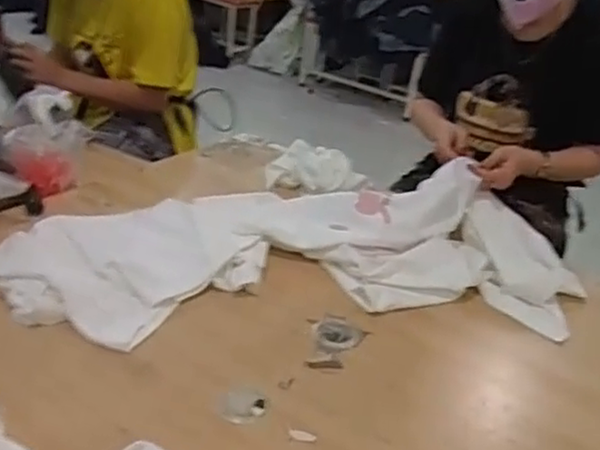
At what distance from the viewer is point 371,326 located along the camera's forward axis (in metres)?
1.01

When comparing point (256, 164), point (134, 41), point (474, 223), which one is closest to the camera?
point (474, 223)

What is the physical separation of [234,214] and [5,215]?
39.6 centimetres

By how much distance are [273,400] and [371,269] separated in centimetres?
34.5

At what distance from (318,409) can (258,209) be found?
44.2 centimetres

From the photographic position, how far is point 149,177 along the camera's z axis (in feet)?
4.79

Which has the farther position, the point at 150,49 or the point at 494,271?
the point at 150,49

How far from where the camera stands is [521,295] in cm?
112.3

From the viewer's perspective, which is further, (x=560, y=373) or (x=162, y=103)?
(x=162, y=103)

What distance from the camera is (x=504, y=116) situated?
55.86 inches

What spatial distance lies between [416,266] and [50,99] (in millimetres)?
731

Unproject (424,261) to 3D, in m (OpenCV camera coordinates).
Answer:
(0.204, 0.060, 1.128)

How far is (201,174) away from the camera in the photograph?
4.975 ft

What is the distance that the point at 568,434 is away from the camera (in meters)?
0.89

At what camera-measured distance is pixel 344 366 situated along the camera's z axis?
0.93 metres

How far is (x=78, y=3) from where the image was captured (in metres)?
1.75

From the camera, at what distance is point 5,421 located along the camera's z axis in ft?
2.59

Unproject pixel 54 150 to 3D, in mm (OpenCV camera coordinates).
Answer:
(-448, -137, 1263)

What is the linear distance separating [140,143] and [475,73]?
85.1 centimetres

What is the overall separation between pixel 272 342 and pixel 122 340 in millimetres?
203

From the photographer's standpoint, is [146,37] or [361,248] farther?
[146,37]

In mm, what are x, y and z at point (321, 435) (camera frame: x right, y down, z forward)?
(26, 249, 811)

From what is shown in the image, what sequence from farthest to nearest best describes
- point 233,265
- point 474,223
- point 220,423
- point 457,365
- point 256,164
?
point 256,164 → point 474,223 → point 233,265 → point 457,365 → point 220,423
